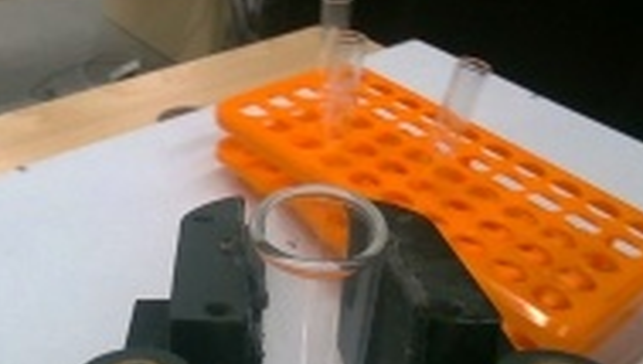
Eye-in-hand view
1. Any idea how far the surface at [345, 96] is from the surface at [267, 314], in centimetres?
About 32 cm apart.
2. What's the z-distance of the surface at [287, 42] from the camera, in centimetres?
Around 71 cm.
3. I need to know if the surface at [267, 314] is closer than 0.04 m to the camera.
no
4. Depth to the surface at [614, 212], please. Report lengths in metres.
0.41 m from the camera.
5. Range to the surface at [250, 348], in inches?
I'd say 3 in.
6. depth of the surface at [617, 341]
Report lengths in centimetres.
39 cm.
